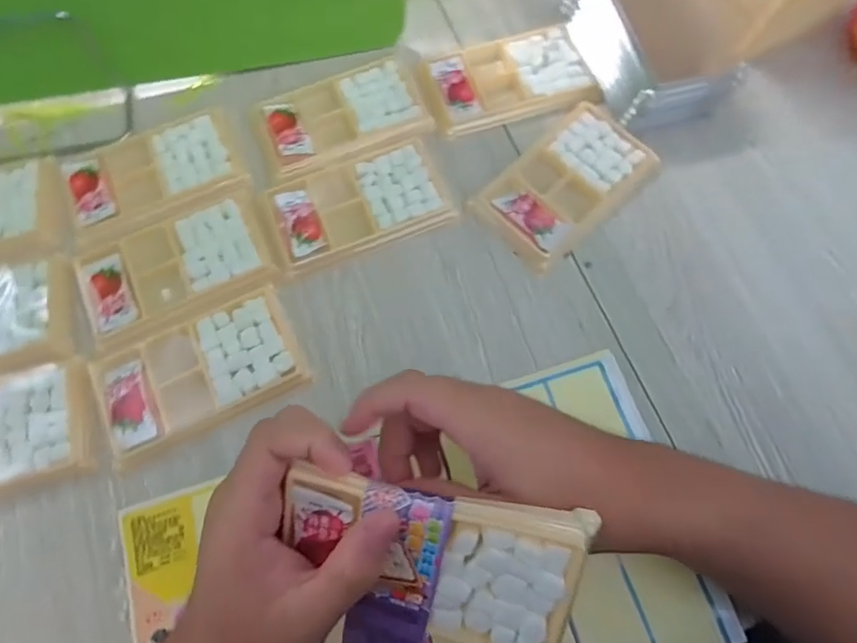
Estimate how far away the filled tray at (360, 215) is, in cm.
38.5
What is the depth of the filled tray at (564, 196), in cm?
39.5
